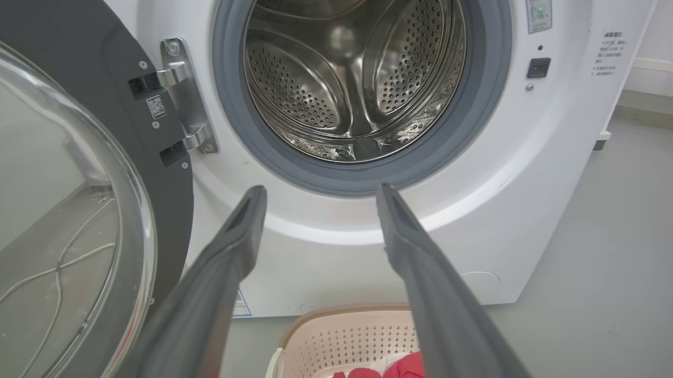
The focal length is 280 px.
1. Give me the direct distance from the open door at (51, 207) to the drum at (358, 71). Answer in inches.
approx. 24.8 inches
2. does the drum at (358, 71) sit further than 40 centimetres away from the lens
yes
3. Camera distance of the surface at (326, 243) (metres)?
approx. 0.454 metres
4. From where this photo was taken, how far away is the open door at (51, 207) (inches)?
approx. 8.1 inches
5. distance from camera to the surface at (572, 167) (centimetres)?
approx. 38.3 centimetres
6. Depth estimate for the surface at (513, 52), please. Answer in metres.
approx. 0.313 metres
